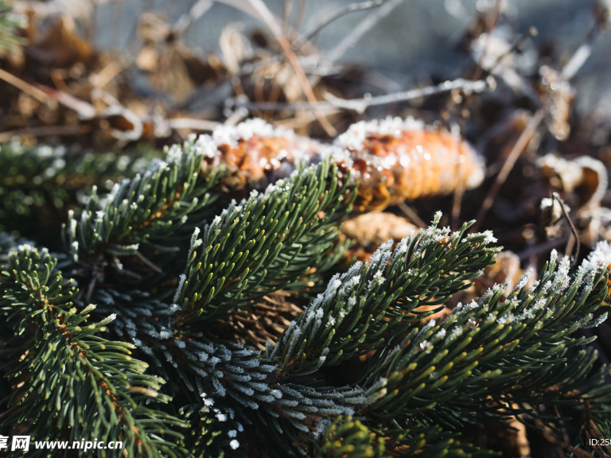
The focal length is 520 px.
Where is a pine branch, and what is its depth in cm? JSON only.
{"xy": [499, 355], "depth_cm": 21.6}
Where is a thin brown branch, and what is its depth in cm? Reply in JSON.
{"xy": [508, 167], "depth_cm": 37.6}
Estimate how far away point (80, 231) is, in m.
0.271
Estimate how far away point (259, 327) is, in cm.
27.8
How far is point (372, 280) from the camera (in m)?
0.225
